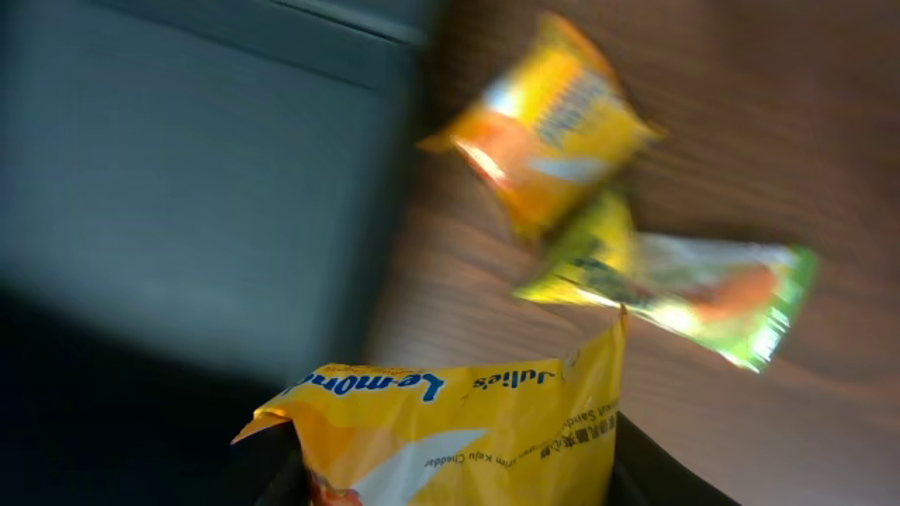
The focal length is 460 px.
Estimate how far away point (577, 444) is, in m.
0.06
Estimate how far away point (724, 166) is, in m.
0.20
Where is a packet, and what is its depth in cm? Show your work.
Location: (551, 131)
Endpoints: (494, 83), (597, 183)
Span in pixels = sqrt((597 - 494)^2 + (183 - 83)^2) = 144 px
Real span: about 5.5 cm
Distance = focal length * real span / span in pixels = 460 * 5.5 / 144 = 17.6 cm
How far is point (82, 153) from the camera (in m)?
0.20
